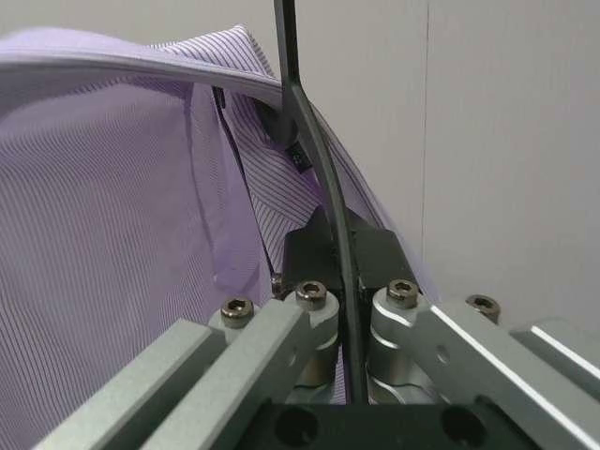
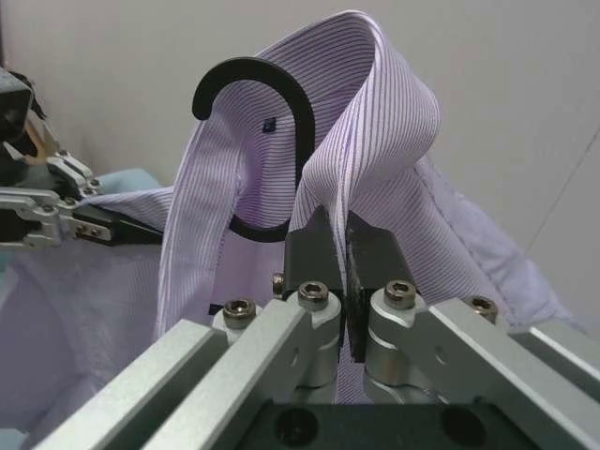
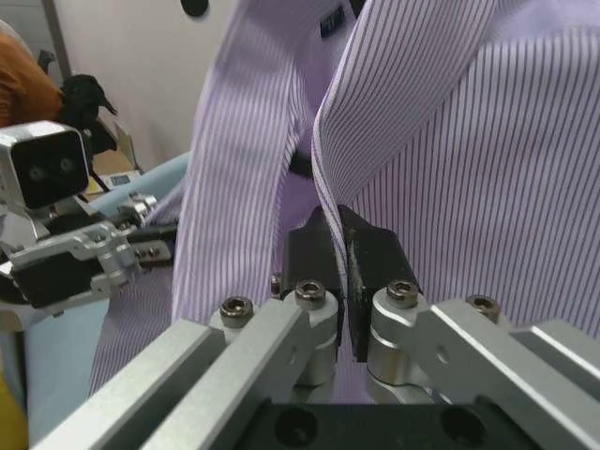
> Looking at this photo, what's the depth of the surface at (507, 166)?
Approximately 19.8 cm.
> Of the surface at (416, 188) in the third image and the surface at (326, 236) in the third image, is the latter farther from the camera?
No.
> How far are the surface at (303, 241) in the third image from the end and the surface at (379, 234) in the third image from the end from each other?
Approximately 3.3 cm.
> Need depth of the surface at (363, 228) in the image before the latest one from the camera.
Approximately 15.9 cm.
